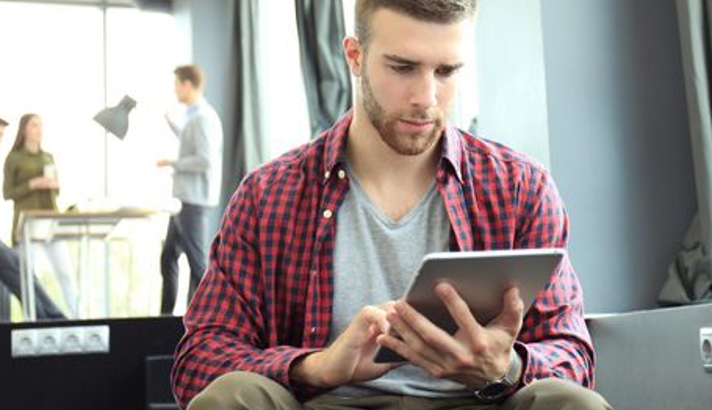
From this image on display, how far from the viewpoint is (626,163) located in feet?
10.2

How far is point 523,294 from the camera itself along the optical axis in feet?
4.05

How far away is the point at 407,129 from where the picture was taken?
1.45 meters

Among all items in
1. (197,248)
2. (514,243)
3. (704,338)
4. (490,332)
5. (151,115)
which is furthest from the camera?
(151,115)

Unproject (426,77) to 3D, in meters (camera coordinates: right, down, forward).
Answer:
(0.09, -0.16, 1.44)

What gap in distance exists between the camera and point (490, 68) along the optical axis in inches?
135

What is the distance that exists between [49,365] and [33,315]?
1528 mm

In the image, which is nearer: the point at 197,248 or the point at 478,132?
the point at 478,132

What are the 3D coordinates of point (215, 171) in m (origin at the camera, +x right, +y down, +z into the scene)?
(-0.70, -0.17, 5.61)

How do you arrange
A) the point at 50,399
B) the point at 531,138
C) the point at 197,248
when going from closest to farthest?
the point at 531,138
the point at 50,399
the point at 197,248

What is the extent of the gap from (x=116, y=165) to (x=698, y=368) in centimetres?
539

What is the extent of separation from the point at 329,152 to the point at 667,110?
185 centimetres

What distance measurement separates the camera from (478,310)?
1.23 metres

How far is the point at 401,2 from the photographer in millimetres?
1461

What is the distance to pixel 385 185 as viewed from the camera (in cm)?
152

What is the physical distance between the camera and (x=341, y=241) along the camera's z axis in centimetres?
147

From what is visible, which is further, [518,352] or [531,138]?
[531,138]

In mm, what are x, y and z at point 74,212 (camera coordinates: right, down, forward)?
(-1224, 31, 4927)

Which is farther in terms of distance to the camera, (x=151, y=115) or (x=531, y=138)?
(x=151, y=115)

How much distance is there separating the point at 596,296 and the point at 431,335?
77.8 inches

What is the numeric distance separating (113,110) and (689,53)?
398 centimetres

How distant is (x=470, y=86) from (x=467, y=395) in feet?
9.45

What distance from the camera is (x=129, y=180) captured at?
7.33m
